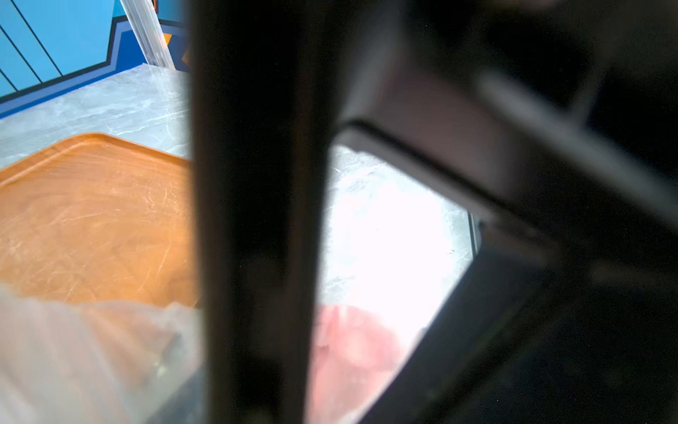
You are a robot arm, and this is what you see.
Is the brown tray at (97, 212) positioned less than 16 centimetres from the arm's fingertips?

Nope

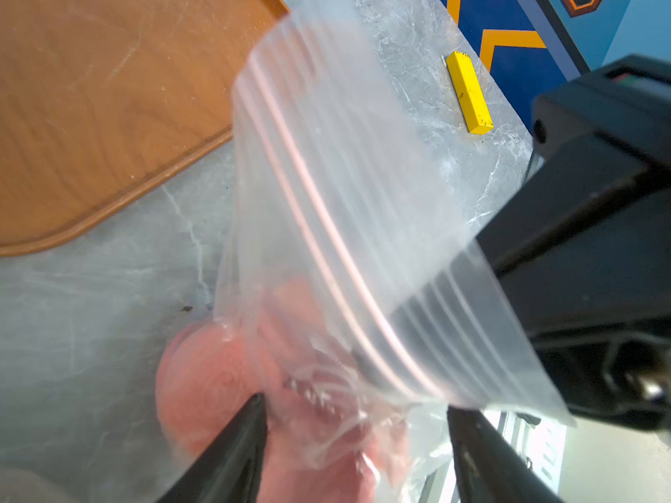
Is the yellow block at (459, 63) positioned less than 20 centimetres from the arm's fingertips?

Nope

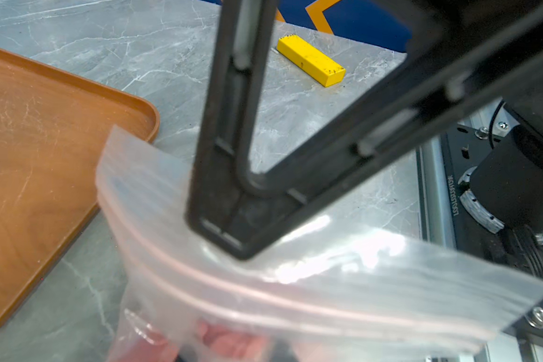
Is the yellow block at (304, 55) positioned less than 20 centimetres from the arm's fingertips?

Nope

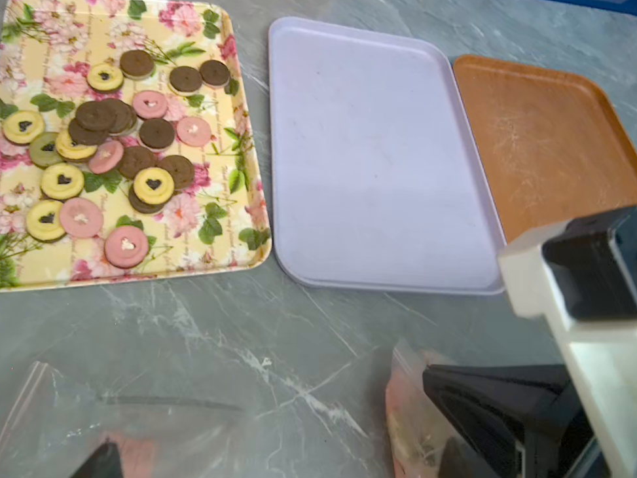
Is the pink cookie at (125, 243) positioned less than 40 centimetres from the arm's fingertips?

Yep

